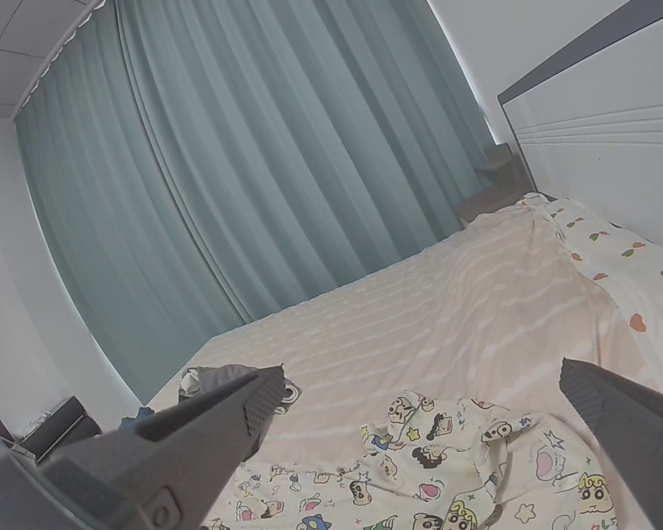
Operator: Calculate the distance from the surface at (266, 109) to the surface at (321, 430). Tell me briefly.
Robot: 4.8 feet or so.
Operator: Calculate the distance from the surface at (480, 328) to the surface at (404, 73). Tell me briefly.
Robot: 4.5 feet or so.
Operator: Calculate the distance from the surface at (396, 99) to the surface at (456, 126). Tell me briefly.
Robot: 1.2 feet or so.
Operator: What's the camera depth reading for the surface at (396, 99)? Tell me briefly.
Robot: Somewhere near 4.4 feet.
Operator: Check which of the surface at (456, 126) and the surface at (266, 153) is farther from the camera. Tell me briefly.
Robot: the surface at (266, 153)
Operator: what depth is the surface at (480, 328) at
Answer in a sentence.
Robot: It's roughly 1.5 feet from the lens.
